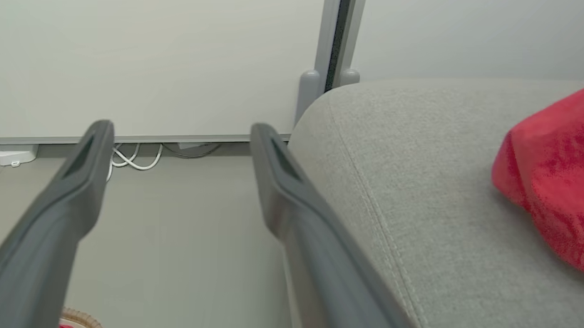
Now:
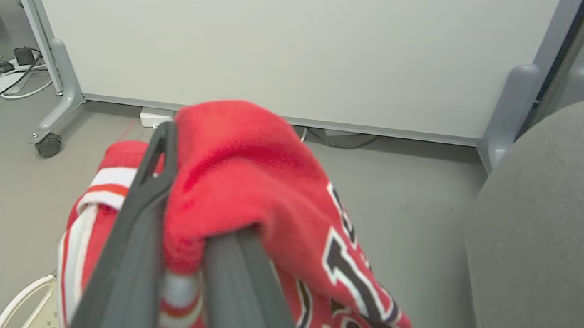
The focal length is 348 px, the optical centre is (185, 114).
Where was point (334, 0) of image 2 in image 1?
[160, 29]
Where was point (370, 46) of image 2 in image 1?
[196, 66]
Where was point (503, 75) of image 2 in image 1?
[295, 81]
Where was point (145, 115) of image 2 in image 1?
[1, 154]
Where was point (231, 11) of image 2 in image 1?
[73, 43]
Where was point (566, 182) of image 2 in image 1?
[312, 148]
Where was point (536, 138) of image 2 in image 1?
[301, 121]
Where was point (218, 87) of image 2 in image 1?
[72, 115]
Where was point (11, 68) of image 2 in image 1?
out of view
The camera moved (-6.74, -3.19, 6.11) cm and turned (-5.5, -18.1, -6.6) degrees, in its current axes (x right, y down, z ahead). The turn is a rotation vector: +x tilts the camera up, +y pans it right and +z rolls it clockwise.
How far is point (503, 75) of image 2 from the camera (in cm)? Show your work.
Match in image 1: (295, 81)
Lens distortion: too large to triangulate
Estimated depth ~ 55.6 cm
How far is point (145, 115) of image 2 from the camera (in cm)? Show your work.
Match in image 1: (1, 154)
Lens distortion: small
With the camera's turn undone = (1, 154) rotated by (5.5, 18.1, 6.6) degrees = (124, 105)
Parallax in x = 124 - 145 = -21 px
Pixels from centre = 124 - 185 = -61 px
Depth = (focal length * move right - pixels from centre * move ahead) / parallax = (348 * (-6.74) - (-61) * 6.11) / (-21) = (-2345.52 - (-372.71)) / (-21) = -1972.81 / (-21) = 93.9 cm
